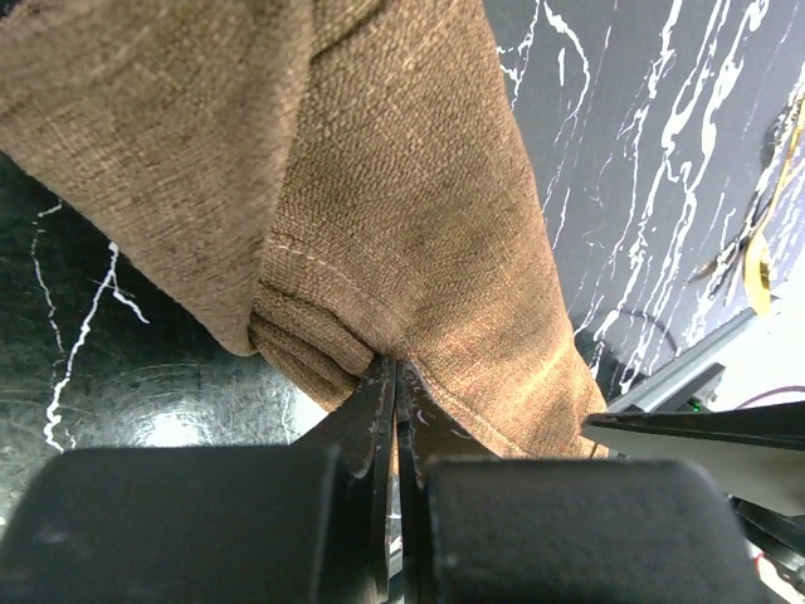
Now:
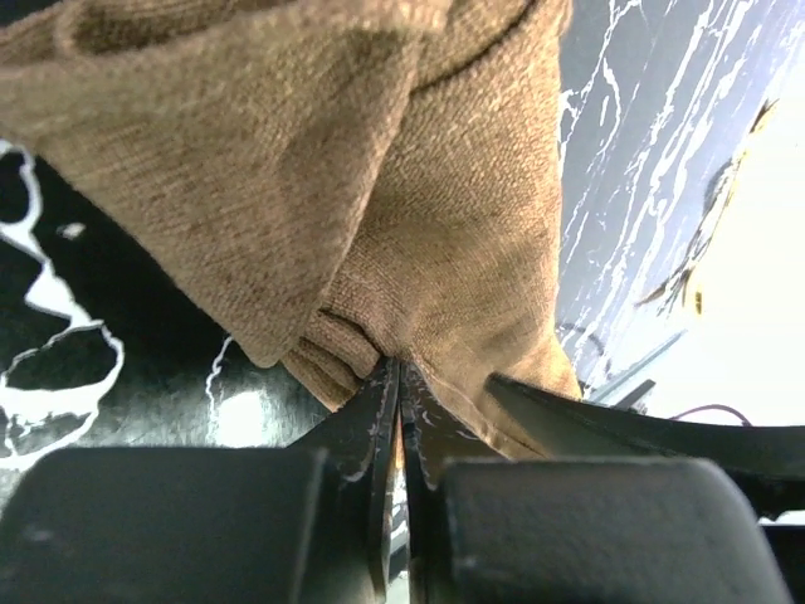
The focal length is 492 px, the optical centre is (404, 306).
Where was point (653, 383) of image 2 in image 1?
[722, 367]
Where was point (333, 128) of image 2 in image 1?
moved
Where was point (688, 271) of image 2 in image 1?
[747, 239]
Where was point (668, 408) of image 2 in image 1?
[749, 393]
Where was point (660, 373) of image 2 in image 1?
[728, 356]
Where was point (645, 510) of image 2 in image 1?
on the gripper
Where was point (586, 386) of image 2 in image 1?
[623, 381]
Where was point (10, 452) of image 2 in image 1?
out of view
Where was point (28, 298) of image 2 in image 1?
out of view
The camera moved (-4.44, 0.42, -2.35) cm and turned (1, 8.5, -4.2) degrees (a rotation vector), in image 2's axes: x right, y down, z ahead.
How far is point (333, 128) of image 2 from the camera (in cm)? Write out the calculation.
Same point in image 1: it moved, so can't triangulate
Depth by eye ≈ 9.3 cm
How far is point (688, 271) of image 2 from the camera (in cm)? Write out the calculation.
Same point in image 1: (747, 239)
Lens distortion: small
Corrected for the turn = (747, 239) rotated by (-1, -8.5, 4.2) degrees = (651, 274)
Shift in x = 651 − 688 = -37 px
Pixels from centre = 651 − 404 = 247 px
Depth = (focal length × move right − pixels from centre × move ahead) ÷ shift = (492 × (-4.44) − 247 × (-2.35)) ÷ (-37) = (-2184.48 − (-580.45)) ÷ (-37) = -1604.03 ÷ (-37) = 43.4 cm
